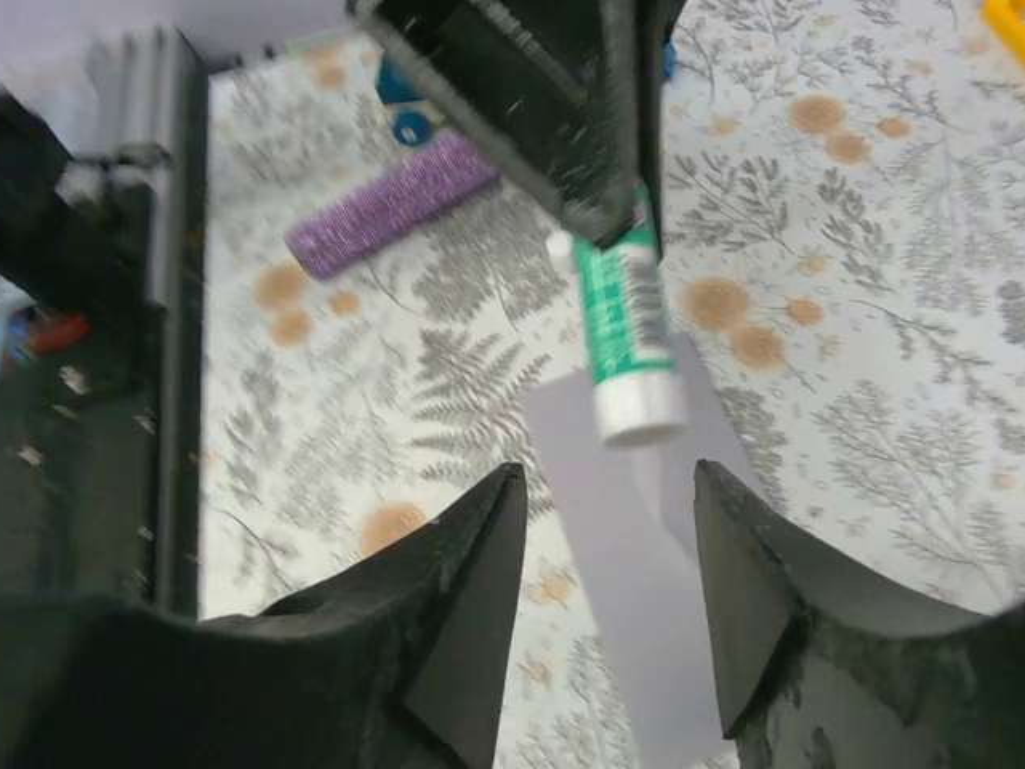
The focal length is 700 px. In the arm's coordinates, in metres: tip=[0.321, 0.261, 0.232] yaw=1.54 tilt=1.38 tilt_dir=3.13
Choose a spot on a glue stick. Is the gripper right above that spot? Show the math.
Glue stick: pixel (636, 377)
Where the gripper would land: (664, 647)
Offset right in the image ≈ 0.007 m, after correcting for the viewing angle (in raw pixels, the point is left of the landing spot)
Offset up in the image ≈ 0.017 m
Image right, in the arm's axes = (cos(yaw), sin(yaw)) = (cos(1.54), sin(1.54)) = (0.031, 1.000)
Image up, in the arm's axes = (-sin(yaw), cos(yaw)) = (-1.000, 0.031)
Move = offset right × image right + offset up × image up = 0.007 × (0.031, 1.000) + 0.017 × (-1.000, 0.031) = (-0.017, 0.008) m
Target = tip + move = (0.321, 0.261) + (-0.017, 0.008) = (0.304, 0.269) m
Length of the move = √((-0.017)² + 0.008²) = 0.019 m
Lined up (within 0.02 m)? 0.019 < 0.02, so yes
